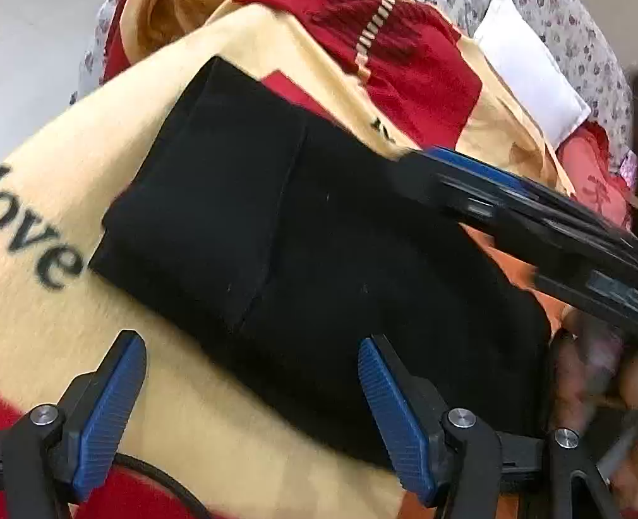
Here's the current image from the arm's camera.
distance camera the checked blanket at [16, 313]
[mm]
Answer: 90 millimeters
the depth at the surface at [267, 279]? [mm]
Answer: 128 millimeters
I'm checking: the surface at [297, 470] further than 170 millimeters from the camera? Return a boolean.
Answer: False
Depth of the surface at [278, 374] from the viewer? [mm]
Answer: 127 millimeters
For this image, determine the depth of the surface at [482, 199]. [mm]
Answer: 125 millimeters
How far back from the lens is the surface at [175, 170]? [mm]
Answer: 128 millimeters
In this picture, how far from the camera is the surface at [314, 167]? [mm]
Answer: 169 millimeters
